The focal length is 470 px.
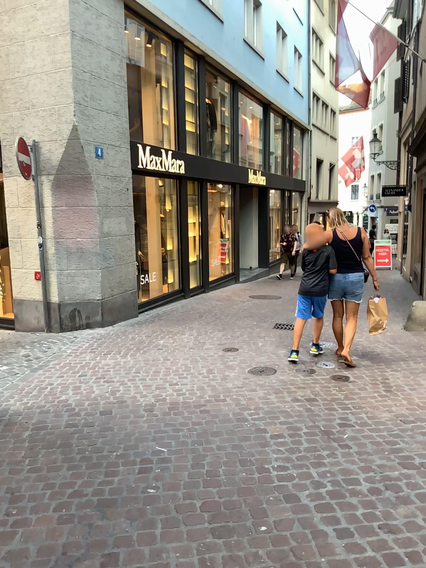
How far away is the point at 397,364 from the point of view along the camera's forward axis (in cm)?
481

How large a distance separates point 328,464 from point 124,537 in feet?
4.10

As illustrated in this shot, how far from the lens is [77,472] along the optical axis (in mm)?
2688

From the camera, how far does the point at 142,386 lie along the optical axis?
423 centimetres

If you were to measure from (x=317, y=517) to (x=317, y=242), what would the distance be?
3.07m

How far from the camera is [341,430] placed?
10.6 ft

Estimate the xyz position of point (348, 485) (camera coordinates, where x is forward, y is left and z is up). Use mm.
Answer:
(2508, -723, -1104)

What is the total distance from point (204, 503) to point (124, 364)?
2756mm

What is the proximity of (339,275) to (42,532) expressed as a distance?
360 centimetres

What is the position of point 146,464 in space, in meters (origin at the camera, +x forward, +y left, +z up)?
(2.78, 0.39, -1.09)

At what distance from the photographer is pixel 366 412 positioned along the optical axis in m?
3.54

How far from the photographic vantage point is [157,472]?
2.67 metres

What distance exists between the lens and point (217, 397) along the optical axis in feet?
12.9

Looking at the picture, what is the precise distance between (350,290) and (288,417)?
1.85m

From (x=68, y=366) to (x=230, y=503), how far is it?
2991 mm

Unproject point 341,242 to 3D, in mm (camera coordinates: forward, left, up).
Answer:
(4809, -1318, 365)

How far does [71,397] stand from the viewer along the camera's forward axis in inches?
156

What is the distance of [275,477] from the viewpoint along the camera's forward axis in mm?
2611
